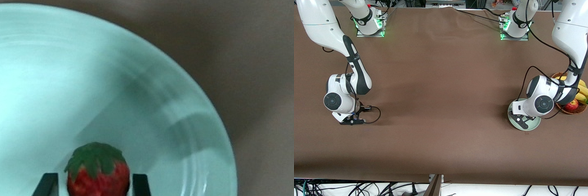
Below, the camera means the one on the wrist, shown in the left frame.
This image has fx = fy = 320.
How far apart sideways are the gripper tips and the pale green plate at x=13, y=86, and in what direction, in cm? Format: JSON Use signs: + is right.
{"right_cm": -4.0}
